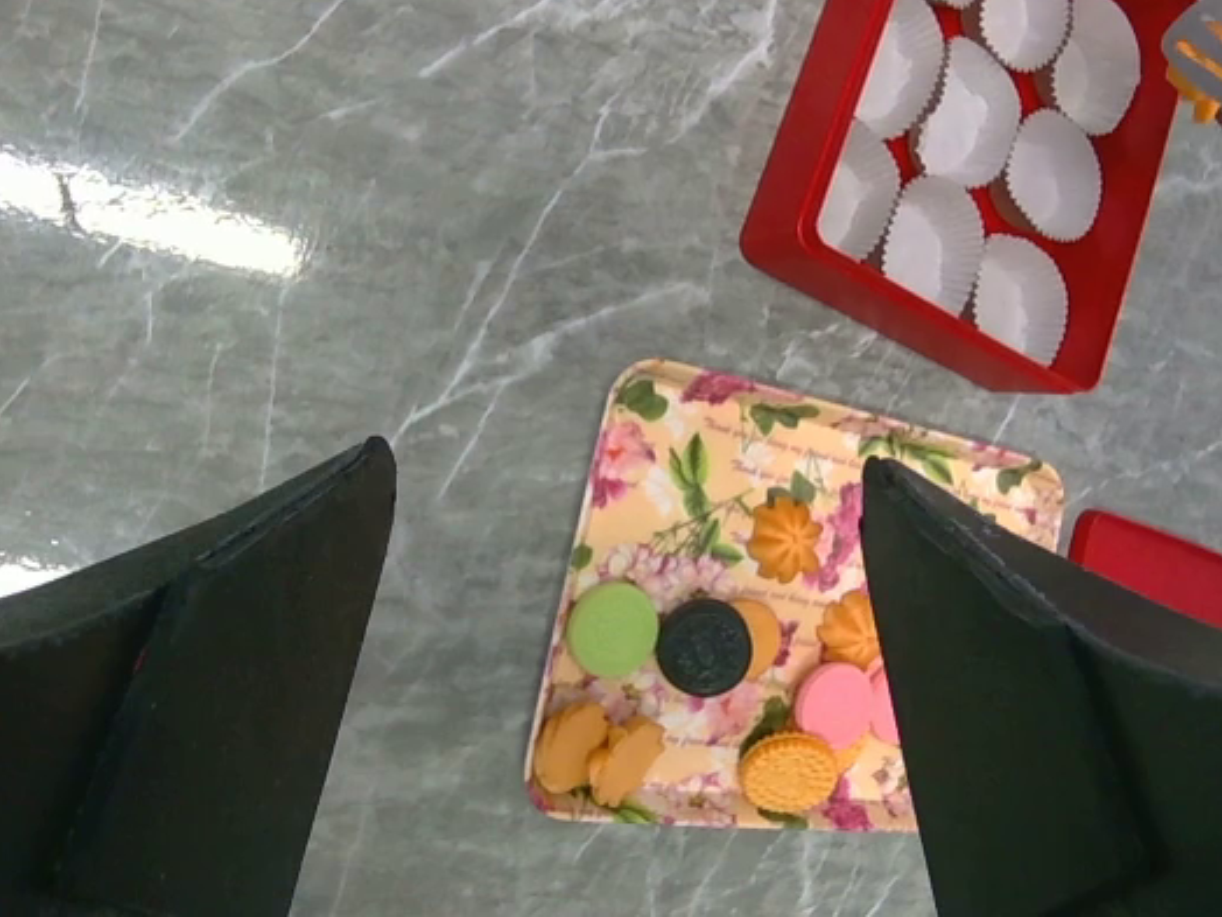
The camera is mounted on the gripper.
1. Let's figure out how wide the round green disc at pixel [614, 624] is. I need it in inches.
roughly 1.7 inches
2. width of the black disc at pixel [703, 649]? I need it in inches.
roughly 1.8 inches
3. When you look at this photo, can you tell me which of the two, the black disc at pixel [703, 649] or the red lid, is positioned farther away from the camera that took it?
the red lid
